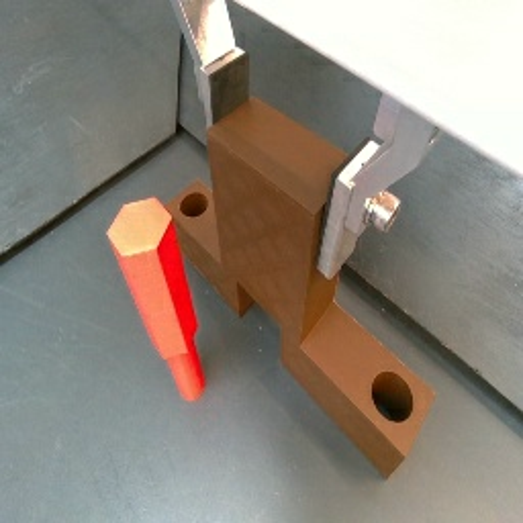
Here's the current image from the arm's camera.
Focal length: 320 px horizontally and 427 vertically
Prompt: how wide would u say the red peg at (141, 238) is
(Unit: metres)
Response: 0.021 metres

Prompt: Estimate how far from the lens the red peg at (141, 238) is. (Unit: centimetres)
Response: 10.9 centimetres

